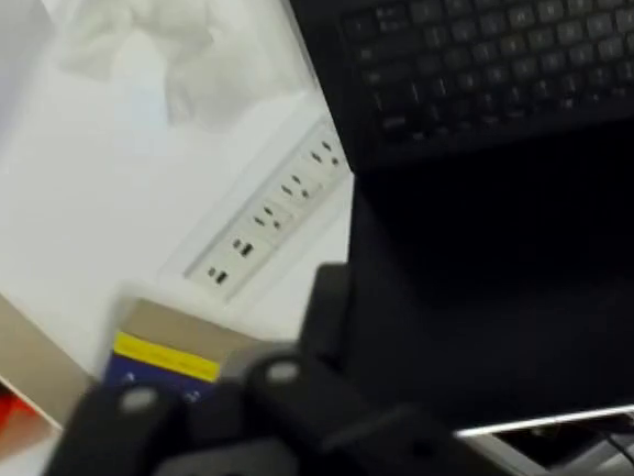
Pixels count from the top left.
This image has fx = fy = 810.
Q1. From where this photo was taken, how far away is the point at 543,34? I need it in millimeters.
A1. around 498 mm

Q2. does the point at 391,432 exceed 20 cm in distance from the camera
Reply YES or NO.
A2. NO

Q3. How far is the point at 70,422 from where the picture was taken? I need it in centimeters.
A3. around 11.0 cm

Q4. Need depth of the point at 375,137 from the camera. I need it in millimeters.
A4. around 558 mm

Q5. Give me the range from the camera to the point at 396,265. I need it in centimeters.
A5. around 48.5 cm

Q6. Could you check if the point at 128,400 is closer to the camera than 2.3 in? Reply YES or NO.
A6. NO

